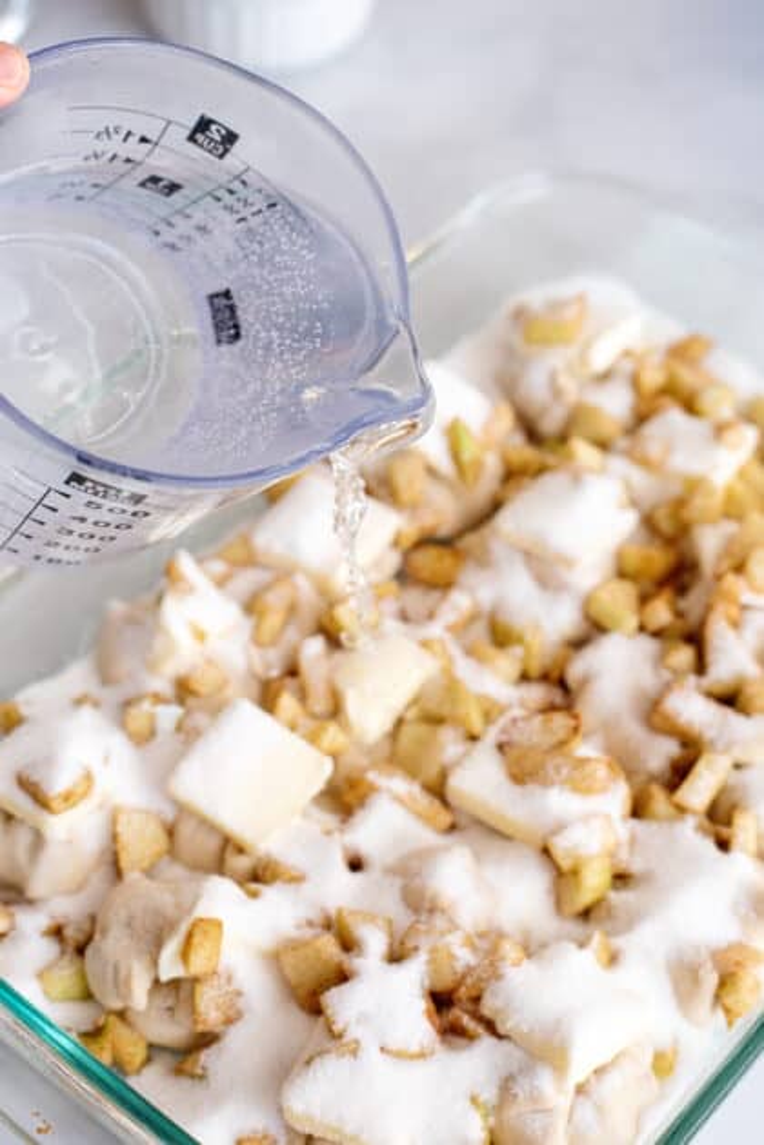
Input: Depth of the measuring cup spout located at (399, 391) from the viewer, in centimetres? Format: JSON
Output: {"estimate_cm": 63}
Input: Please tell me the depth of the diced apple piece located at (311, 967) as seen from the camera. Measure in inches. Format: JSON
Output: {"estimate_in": 26}
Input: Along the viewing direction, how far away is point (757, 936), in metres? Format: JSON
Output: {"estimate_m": 0.67}
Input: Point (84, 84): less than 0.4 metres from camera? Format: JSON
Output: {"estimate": false}
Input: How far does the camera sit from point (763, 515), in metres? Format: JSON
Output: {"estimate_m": 0.78}
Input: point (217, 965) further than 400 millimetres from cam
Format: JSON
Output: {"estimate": true}
